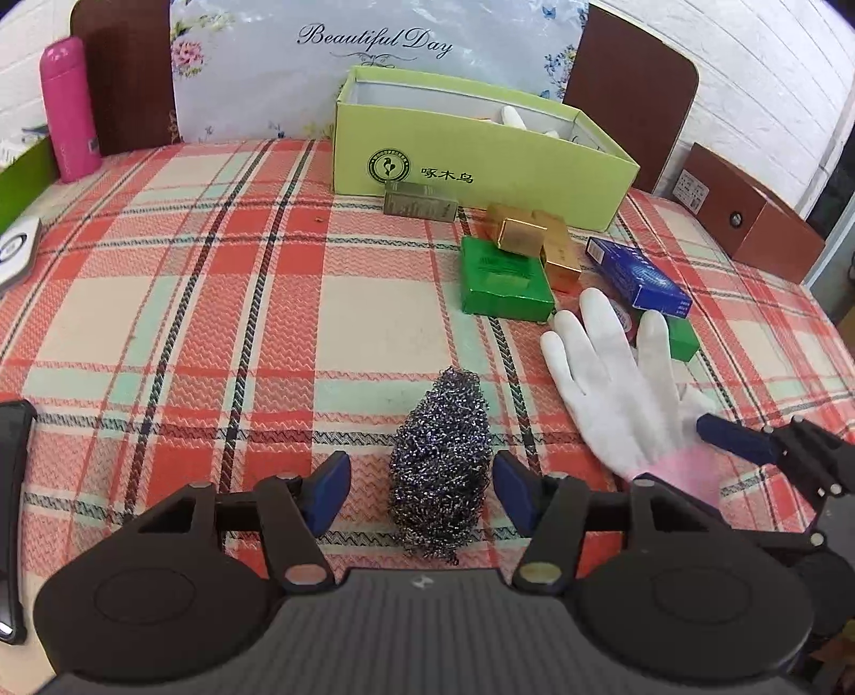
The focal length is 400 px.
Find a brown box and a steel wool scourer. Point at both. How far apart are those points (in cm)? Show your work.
Brown box: at (747, 214), depth ≈ 37.9 cm
Steel wool scourer: at (442, 466), depth ≈ 13.7 cm
Difference across the image ≈ 50.2 cm
Depth difference = 37.9 - 13.7 = 24.2 cm
Total distance = √(difference across the image² + depth difference²) = √(50.2² + 24.2²) = 55.7 cm
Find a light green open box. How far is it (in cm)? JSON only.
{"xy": [470, 155], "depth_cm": 29.6}
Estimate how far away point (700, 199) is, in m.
0.463
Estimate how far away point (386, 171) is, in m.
0.305
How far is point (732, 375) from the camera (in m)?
0.280
